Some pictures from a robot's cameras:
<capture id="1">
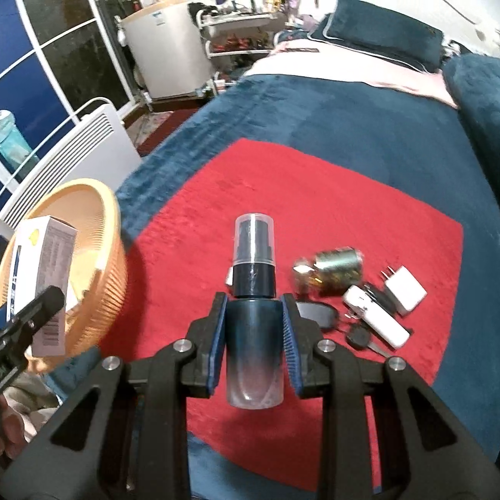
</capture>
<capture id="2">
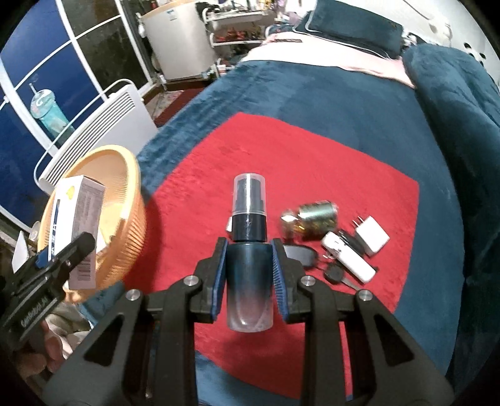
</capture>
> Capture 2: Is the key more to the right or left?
right
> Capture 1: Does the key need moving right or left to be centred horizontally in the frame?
left
